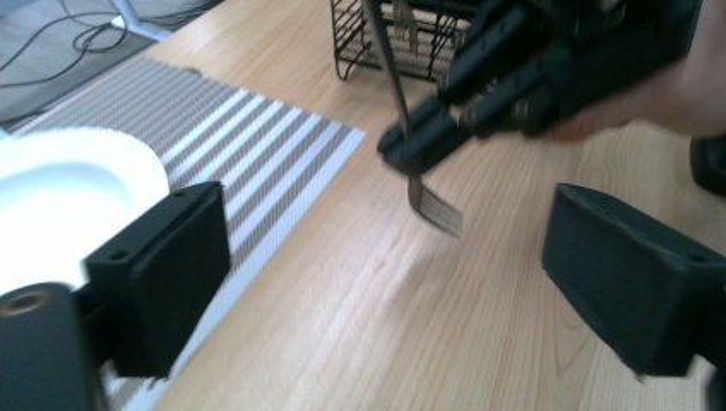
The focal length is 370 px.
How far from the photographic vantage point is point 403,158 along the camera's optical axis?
18.8 centimetres

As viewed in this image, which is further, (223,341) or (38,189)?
(38,189)

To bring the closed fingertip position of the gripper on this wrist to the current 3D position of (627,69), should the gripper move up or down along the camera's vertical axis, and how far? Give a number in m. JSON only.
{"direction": "up", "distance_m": 0.055}

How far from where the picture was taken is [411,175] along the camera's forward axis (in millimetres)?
196

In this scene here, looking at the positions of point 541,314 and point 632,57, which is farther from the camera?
point 541,314

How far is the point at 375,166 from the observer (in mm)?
313

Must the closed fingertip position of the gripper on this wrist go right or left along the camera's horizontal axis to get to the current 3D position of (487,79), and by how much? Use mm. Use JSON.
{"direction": "right", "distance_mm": 55}

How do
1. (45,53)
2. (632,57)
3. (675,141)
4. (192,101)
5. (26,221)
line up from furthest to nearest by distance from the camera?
(45,53), (192,101), (675,141), (26,221), (632,57)

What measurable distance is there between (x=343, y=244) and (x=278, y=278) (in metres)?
0.05

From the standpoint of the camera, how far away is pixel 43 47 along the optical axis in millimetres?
1666

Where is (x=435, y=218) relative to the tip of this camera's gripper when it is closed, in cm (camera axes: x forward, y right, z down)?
(12.3, 3.6, 0.6)

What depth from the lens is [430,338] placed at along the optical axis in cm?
22.6

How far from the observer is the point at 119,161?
11.15 inches

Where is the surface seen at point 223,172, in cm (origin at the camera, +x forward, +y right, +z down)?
(31.4, -11.8, -2.9)

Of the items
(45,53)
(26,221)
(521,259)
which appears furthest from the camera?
(45,53)

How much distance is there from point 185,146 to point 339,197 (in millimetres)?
155

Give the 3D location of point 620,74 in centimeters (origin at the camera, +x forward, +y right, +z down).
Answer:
(14.4, 10.0, -5.1)

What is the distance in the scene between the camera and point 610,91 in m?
0.15

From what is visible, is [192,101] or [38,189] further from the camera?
[192,101]

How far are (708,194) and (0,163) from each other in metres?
0.55

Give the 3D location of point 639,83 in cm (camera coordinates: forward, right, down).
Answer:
(15.1, 11.4, -5.0)

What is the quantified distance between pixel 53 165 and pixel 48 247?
68mm

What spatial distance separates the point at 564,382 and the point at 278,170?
0.819 feet

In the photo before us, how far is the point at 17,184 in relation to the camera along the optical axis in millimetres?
287

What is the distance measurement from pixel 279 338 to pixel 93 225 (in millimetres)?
174

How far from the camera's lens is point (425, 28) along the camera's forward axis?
1.264ft

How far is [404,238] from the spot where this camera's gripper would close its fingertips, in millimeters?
161
